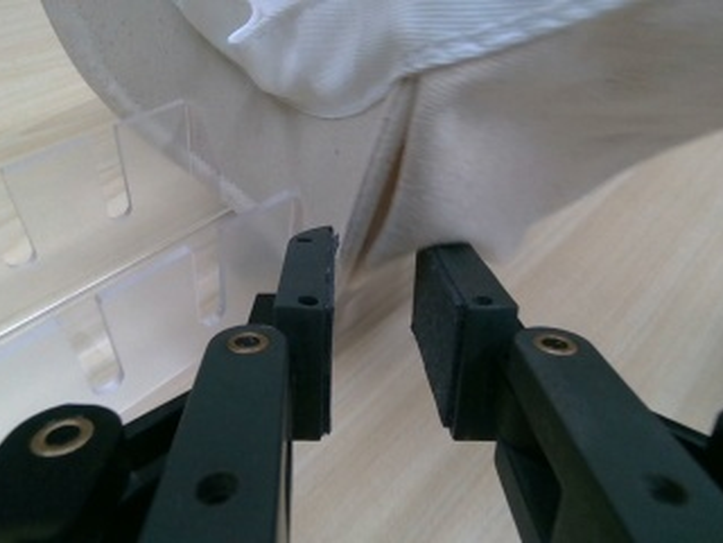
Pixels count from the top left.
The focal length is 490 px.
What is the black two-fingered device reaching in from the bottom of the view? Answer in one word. Gripper
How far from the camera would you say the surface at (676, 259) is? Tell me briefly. 261 millimetres or so.
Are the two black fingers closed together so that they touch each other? No, they're apart.
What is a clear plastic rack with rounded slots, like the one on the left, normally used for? It is normally used to hold or organize items by resting them in its slots.
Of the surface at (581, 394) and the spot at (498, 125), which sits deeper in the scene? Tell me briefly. Farther: the spot at (498, 125)
